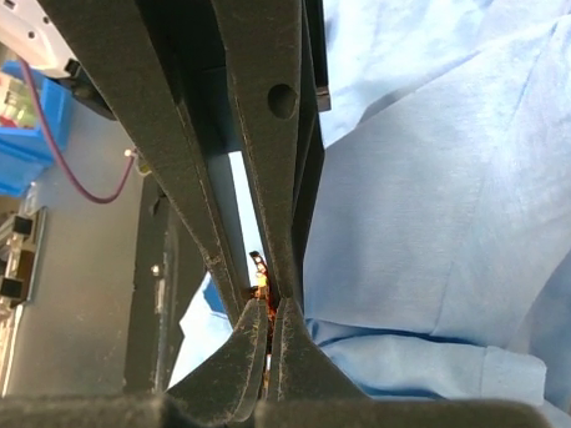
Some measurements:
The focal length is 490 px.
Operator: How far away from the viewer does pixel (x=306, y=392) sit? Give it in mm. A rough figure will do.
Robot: 79 mm
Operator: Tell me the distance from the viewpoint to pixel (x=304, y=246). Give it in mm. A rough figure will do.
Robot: 167 mm
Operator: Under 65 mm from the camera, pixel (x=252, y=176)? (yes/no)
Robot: No
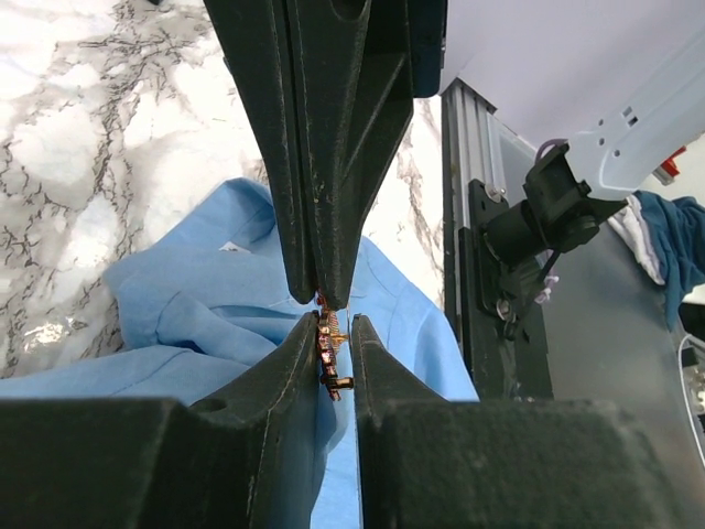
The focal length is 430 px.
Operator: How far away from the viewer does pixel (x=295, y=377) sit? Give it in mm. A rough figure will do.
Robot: 91 mm
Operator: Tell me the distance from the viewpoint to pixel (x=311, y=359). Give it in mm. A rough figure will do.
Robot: 108 mm
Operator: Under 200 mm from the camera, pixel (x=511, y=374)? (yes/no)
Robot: No
